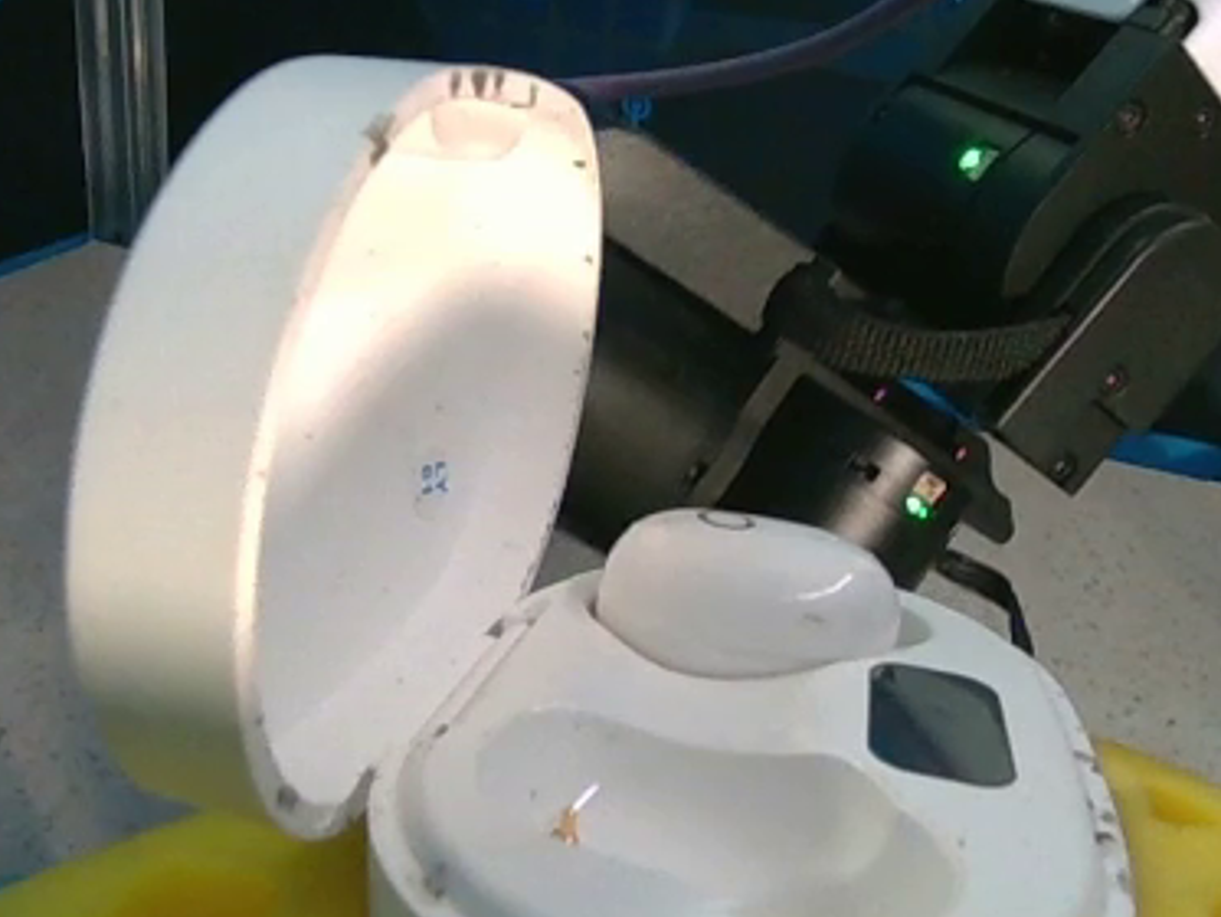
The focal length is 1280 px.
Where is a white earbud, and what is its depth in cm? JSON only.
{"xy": [738, 591], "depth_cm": 7.6}
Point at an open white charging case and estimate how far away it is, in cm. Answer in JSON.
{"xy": [738, 882], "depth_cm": 5.9}
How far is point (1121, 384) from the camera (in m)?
0.230
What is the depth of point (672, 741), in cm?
6.6
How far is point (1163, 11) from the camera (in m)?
0.231
